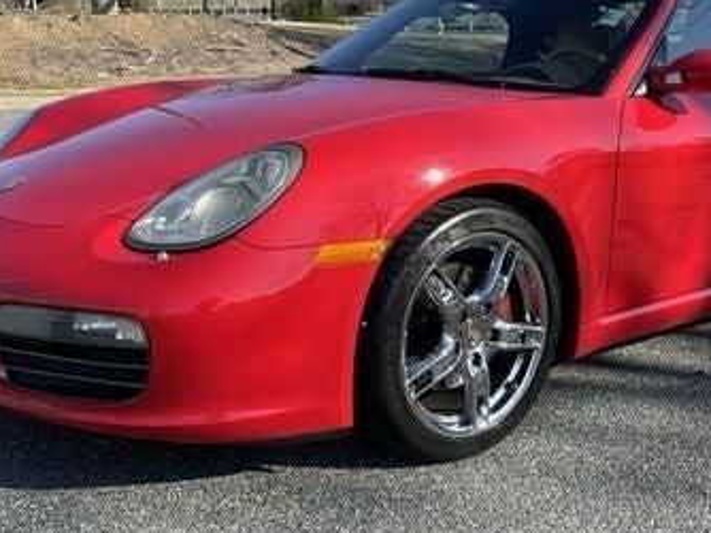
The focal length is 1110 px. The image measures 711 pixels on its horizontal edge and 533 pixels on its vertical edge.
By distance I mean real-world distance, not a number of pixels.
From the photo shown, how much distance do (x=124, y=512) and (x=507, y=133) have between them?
1389 millimetres

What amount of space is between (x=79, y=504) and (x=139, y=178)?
827 millimetres

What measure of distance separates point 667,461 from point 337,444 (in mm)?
916

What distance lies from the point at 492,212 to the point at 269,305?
694mm

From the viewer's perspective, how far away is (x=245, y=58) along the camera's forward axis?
61.6ft

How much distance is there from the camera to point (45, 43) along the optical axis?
17.0 m

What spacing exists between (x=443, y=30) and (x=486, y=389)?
1.51 m

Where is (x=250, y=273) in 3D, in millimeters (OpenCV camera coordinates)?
(-242, 17, 2568)

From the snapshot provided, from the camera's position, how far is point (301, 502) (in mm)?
2777

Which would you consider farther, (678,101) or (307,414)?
(678,101)

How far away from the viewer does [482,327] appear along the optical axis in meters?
3.00

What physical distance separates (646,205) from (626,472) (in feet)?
2.67

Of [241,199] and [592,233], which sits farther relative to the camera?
[592,233]

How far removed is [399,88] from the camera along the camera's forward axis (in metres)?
3.34

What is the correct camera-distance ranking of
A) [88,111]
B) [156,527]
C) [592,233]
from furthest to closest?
[88,111], [592,233], [156,527]

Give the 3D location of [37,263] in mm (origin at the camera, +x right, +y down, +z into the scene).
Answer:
(-757, -8, 2677)

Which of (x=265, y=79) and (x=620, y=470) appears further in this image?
(x=265, y=79)

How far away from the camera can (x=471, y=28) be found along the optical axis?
3923mm

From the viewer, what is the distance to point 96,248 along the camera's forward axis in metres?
2.66

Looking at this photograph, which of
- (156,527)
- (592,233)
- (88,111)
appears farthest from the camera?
(88,111)

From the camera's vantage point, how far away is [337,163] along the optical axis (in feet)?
8.93

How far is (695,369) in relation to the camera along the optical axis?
12.4ft

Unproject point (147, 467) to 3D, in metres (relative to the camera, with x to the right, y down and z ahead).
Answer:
(-0.55, 0.53, 2.97)
